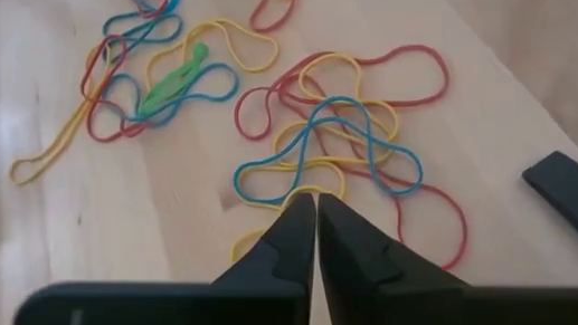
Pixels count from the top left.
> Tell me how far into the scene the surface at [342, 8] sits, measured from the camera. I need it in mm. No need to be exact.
Approx. 257 millimetres.
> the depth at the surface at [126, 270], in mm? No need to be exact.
Approx. 237 millimetres.
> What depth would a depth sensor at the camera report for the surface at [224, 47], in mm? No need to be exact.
Approx. 278 millimetres.
